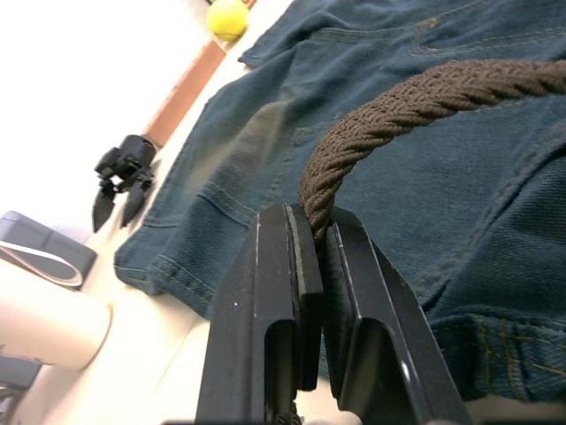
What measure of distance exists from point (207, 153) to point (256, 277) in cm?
33.8

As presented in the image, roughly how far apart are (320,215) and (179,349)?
0.20 metres

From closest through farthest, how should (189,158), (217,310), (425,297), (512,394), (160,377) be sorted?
1. (217,310)
2. (512,394)
3. (425,297)
4. (160,377)
5. (189,158)

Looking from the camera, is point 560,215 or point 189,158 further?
point 189,158

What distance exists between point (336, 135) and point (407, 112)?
16 mm

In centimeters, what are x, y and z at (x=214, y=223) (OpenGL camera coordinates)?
(-5.3, -1.0, -27.3)

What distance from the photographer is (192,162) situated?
1.306 ft

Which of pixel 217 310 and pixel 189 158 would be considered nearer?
pixel 217 310

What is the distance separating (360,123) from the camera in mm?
78

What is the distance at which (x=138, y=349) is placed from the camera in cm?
27.6

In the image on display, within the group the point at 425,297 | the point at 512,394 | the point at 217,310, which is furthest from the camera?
the point at 425,297

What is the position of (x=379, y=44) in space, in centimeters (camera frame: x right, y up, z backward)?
(7.5, 12.8, -26.6)

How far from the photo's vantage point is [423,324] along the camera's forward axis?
0.195ft

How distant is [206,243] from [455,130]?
182 millimetres

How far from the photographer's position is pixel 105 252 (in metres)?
0.47

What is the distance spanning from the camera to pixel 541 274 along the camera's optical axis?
105 mm

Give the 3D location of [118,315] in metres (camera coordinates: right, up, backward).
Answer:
(-0.158, -0.102, -0.335)

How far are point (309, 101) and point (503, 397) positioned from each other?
0.24 metres

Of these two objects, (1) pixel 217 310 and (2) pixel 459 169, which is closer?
(1) pixel 217 310

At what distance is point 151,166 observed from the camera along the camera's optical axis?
20.92 inches

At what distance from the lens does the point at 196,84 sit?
57.1cm

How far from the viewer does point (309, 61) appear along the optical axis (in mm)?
317

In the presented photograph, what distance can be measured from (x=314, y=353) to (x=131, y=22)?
0.66m
